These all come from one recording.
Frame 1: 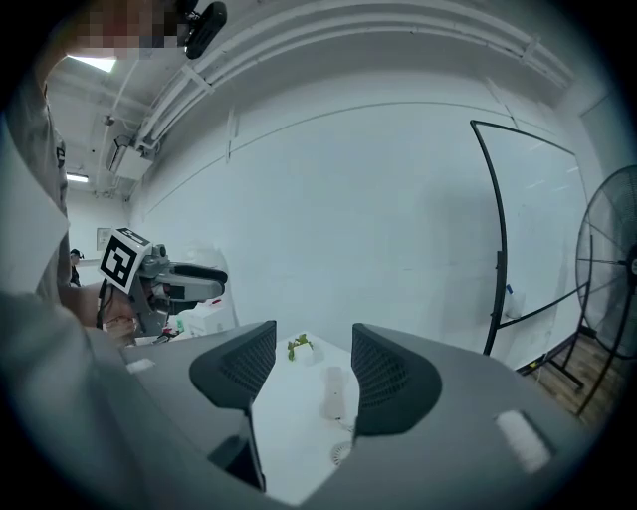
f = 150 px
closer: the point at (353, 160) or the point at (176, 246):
point at (353, 160)
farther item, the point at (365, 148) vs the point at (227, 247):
point at (227, 247)
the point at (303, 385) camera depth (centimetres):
41.6
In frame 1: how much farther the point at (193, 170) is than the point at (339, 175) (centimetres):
44.8
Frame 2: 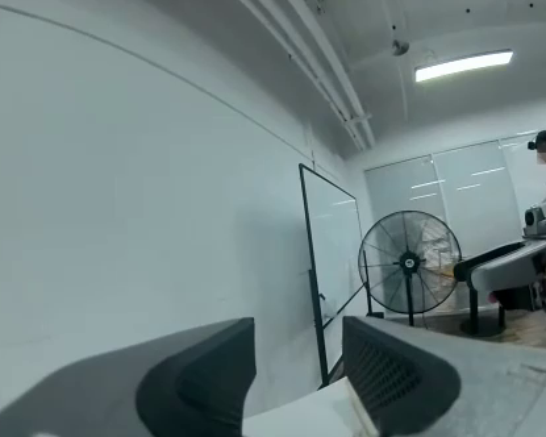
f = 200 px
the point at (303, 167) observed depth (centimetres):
105.3
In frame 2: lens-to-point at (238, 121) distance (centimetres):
117.1
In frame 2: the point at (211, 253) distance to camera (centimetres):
86.2
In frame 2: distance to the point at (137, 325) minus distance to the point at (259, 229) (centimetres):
-59.1
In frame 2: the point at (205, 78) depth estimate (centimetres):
99.8
